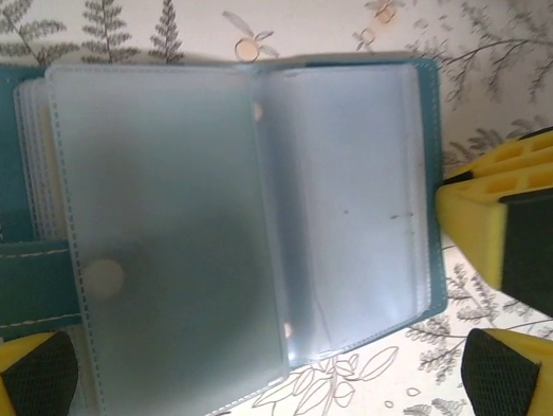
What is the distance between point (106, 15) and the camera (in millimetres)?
115

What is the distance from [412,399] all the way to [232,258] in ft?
0.355

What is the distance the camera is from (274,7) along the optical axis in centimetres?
13.9

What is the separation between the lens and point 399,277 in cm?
15.2

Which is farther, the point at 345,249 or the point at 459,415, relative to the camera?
the point at 459,415

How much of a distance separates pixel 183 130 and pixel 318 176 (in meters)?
0.046

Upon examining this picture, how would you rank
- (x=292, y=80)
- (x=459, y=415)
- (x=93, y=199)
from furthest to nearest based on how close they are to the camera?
(x=459, y=415), (x=292, y=80), (x=93, y=199)

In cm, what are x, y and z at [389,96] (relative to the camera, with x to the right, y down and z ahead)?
(4.0, -3.9, 14.6)

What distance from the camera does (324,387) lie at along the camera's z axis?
0.152 metres

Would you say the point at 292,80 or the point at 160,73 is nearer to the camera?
the point at 160,73

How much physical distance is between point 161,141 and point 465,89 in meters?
0.142

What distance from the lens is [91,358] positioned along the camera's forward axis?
0.098 m

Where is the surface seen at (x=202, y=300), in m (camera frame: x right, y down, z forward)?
(-0.020, 0.025, 0.113)

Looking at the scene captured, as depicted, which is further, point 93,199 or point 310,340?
point 310,340

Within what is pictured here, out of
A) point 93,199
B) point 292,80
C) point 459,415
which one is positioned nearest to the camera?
point 93,199

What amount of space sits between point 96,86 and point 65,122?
12 mm

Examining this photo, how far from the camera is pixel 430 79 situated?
158 millimetres

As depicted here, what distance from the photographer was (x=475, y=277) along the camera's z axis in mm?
189

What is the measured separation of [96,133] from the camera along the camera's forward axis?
9.8 cm

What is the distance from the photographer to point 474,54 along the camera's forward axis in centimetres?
18.6

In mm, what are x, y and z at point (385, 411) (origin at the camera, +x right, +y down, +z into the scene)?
(43, 81, 166)

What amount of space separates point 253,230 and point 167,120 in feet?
0.133

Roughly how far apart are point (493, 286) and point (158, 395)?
0.117 metres
